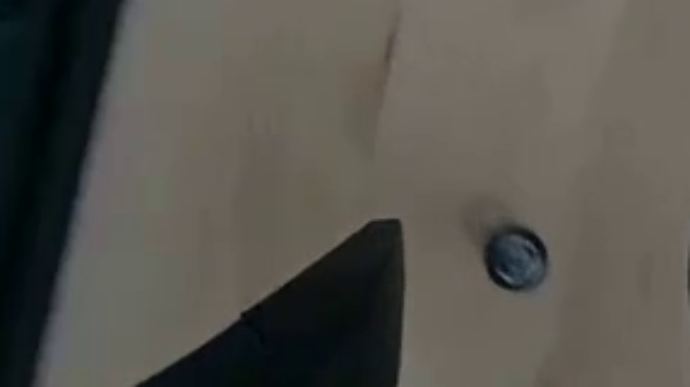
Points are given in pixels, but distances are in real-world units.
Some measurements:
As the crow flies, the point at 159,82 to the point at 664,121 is 4.2 in.
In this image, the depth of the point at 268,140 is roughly 6.6 in.
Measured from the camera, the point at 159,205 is 6.7 in away.
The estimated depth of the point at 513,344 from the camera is 6.6 in.
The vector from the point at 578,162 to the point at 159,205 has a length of 3.5 in.
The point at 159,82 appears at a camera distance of 6.6 in.
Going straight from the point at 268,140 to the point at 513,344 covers 2.7 in.
